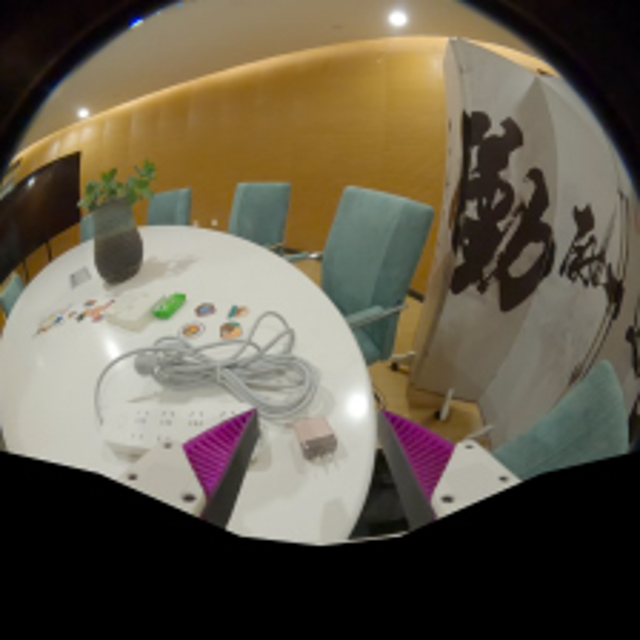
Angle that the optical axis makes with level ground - 34 degrees
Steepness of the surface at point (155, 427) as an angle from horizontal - 1 degree
